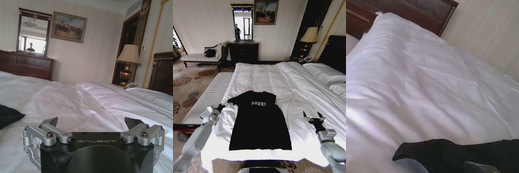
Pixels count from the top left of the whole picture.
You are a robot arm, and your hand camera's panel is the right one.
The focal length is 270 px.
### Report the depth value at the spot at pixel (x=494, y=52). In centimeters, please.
361.2 cm

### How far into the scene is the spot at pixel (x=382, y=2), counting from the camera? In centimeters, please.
279.2 cm

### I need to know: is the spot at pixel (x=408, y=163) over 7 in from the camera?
Yes

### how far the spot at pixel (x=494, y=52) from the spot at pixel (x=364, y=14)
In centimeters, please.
248.6 cm

